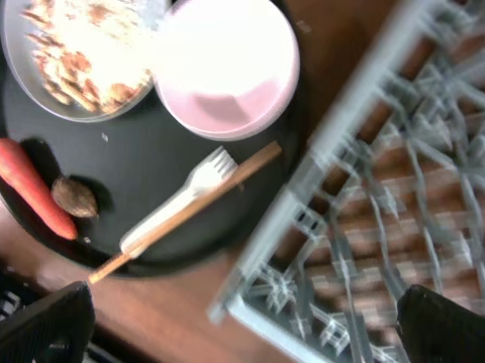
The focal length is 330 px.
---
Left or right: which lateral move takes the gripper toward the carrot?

Left.

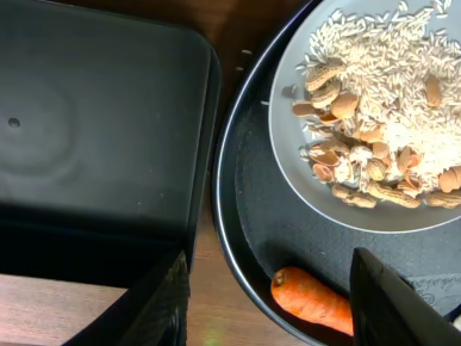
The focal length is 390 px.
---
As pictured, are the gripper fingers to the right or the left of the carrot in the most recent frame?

Left.

